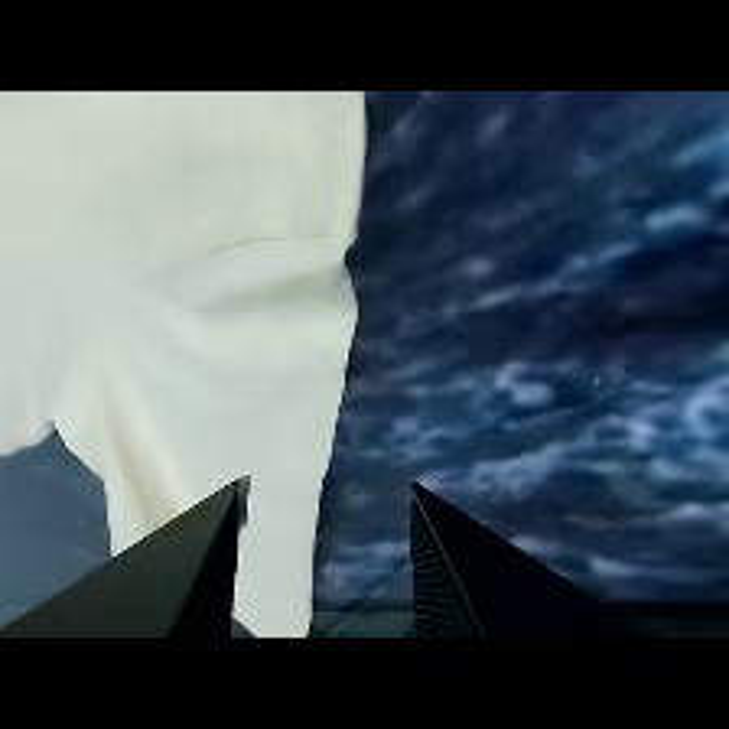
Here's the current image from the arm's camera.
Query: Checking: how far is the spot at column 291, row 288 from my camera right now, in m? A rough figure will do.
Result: about 0.28 m
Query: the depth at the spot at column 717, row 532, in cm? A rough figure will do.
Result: about 22 cm
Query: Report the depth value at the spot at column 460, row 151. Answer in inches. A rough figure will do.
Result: about 9 in
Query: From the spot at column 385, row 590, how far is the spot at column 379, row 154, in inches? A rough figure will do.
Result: about 7 in
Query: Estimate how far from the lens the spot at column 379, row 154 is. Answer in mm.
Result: about 240 mm
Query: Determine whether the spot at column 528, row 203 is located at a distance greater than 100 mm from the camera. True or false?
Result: true
